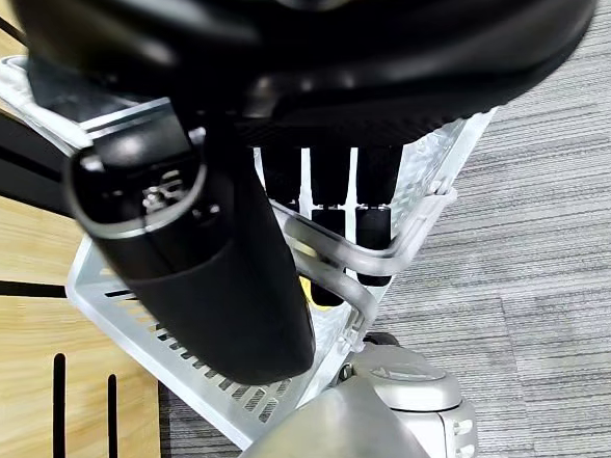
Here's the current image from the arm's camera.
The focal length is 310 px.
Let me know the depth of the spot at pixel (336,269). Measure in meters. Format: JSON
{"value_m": 0.108}

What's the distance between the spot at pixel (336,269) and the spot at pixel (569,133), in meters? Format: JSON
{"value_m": 0.743}

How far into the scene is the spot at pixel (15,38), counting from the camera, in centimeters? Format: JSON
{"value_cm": 42.2}

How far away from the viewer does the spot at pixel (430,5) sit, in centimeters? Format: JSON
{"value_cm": 4.1}

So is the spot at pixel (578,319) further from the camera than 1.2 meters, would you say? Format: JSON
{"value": false}

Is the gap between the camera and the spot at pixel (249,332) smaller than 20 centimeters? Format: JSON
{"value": true}

